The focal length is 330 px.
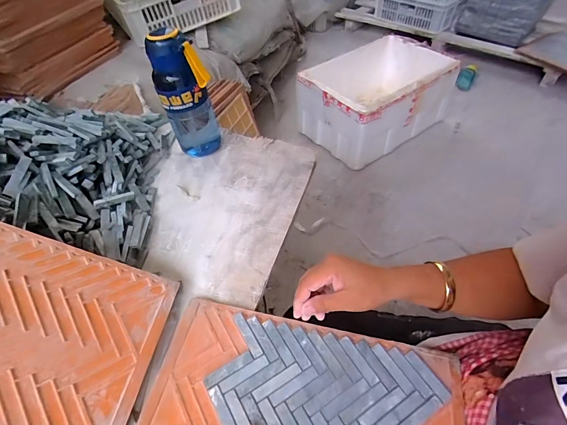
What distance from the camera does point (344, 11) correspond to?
2.275m

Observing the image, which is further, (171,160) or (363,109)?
(363,109)

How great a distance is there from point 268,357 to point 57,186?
0.402 m

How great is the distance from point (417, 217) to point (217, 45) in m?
0.898

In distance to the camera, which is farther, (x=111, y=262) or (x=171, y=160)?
(x=171, y=160)

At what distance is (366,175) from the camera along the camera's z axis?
1.222m

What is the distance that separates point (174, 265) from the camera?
0.508 m

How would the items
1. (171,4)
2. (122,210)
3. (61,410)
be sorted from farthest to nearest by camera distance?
(171,4)
(122,210)
(61,410)

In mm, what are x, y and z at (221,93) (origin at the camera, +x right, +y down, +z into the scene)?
(-190, -363, 1015)

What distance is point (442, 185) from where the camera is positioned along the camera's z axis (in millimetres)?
1164

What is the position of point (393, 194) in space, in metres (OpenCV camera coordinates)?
(0.384, -0.061, 1.154)

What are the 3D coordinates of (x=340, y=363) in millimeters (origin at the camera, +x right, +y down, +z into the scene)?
(70, 186, 407)

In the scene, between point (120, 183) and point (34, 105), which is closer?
point (120, 183)

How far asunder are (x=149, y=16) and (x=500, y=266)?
3.709 feet

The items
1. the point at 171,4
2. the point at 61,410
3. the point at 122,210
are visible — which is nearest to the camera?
the point at 61,410

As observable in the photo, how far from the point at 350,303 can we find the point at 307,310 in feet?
0.161

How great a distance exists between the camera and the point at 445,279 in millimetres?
388

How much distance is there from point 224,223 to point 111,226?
0.173 metres

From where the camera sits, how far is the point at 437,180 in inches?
46.20

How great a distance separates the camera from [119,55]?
101.8cm

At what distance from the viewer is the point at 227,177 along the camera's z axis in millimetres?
625

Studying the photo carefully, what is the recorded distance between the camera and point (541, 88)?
149.0 cm

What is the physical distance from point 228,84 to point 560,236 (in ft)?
3.718
